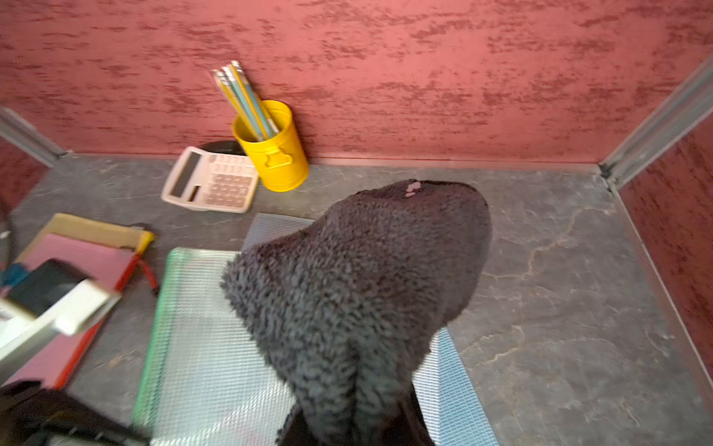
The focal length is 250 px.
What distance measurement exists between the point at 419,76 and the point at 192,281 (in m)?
0.456

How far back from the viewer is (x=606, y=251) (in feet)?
1.173

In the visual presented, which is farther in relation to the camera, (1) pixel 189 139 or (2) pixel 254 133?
(1) pixel 189 139

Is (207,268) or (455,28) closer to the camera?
(455,28)

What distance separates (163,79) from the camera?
40.9 cm

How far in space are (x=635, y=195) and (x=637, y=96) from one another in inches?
5.34

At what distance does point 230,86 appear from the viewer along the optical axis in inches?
14.25

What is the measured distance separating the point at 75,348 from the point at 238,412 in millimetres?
267

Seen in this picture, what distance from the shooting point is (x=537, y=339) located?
0.313m

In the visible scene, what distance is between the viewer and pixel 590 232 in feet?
1.224

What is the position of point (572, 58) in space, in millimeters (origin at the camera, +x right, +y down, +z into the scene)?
(289, -198, 326)

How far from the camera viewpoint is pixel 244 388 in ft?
1.045

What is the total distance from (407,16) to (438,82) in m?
0.093

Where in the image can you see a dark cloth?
(358,278)

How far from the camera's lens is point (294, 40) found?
0.336m

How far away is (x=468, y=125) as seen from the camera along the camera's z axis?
41.7 cm

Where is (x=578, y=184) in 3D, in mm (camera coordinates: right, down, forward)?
(376, -57, 415)

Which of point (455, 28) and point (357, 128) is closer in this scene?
point (455, 28)
